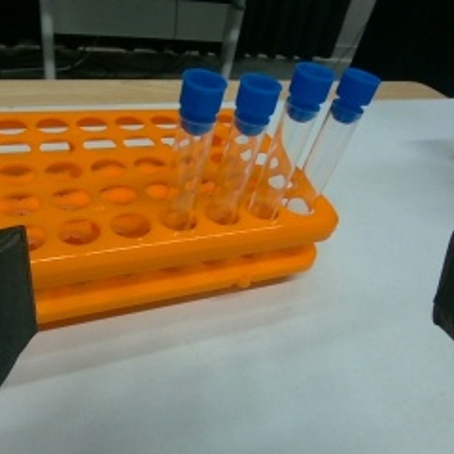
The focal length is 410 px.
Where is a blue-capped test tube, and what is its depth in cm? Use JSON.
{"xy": [260, 87], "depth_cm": 15.6}
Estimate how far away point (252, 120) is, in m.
0.157
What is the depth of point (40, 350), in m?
0.181
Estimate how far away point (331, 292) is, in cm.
23.9
